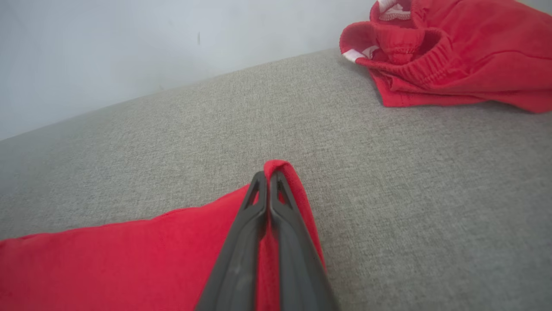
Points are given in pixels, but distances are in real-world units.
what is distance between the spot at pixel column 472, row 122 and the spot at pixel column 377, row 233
0.107 m.
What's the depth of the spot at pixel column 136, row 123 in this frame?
0.172 m.
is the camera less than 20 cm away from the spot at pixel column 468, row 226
Yes.
